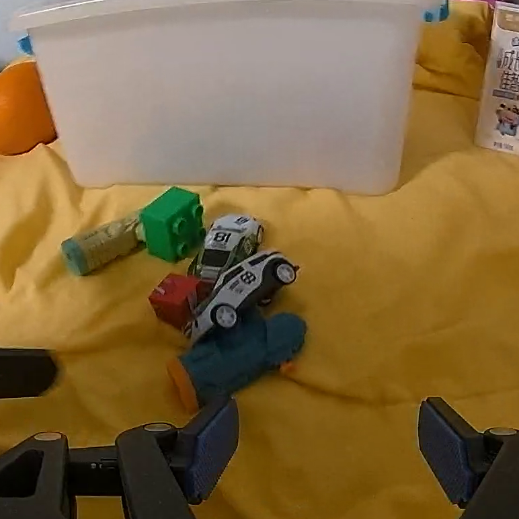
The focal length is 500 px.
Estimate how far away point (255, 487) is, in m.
0.17
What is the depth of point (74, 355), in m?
0.21
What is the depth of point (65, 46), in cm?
25.1
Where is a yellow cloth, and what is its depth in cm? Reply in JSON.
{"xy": [470, 275], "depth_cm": 25.1}
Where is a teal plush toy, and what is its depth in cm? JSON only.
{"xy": [242, 353], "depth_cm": 20.1}
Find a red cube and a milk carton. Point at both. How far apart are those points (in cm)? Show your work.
Red cube: pixel (175, 299), depth ≈ 22.1 cm
Milk carton: pixel (517, 81), depth ≈ 33.9 cm
Difference across the image ≈ 26.8 cm
Depth difference = 33.9 − 22.1 = 11.8 cm
Total distance = √(difference across the image² + depth difference²) = √(26.8² + 11.8²) = 29.3 cm
